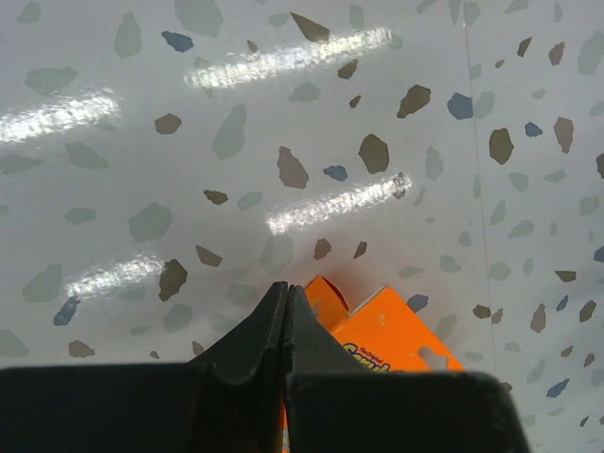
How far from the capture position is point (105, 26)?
0.134 m

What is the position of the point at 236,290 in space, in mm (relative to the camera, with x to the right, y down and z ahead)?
(-34, 29, 176)

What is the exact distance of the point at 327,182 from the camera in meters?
0.172

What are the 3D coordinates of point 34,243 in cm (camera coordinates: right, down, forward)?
(-11.2, 0.5, 14.9)

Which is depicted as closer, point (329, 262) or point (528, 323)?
point (329, 262)

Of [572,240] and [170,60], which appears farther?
[572,240]

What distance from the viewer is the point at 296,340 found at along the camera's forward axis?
0.088 metres

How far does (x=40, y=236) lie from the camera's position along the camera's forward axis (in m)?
0.149

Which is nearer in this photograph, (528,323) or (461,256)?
(461,256)

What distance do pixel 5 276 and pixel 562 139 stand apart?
10.86 inches

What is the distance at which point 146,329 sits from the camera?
0.561 ft

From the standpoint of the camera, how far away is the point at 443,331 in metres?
0.216

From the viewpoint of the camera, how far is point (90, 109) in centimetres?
14.0

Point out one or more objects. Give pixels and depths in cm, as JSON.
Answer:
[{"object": "speckled bench", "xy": [236, 142], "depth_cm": 15.7}, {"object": "orange sponge pack", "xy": [392, 331], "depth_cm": 15.3}]

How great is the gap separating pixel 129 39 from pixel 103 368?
14.2 cm

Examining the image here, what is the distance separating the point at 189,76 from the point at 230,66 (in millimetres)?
17

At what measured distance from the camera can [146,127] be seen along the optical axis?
0.482ft

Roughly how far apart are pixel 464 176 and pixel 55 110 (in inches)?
7.29
